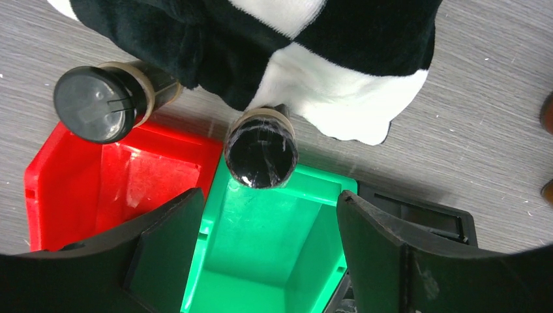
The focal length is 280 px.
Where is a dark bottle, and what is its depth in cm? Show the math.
Location: (259, 143)
Edge pixels: (224, 155), (294, 142)
Size in pixels = sqrt((294 - 224)**2 + (155 - 142)**2) = 71 px
Actual size ~ 3.9 cm
Distance = focal length * actual size / size in pixels = 280 * 3.9 / 71 = 15.4 cm
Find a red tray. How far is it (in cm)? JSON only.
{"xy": [96, 184], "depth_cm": 27.2}
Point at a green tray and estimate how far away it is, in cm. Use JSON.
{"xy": [267, 268], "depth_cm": 32.4}
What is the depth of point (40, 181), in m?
0.191
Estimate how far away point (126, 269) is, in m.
0.073
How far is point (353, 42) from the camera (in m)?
0.122
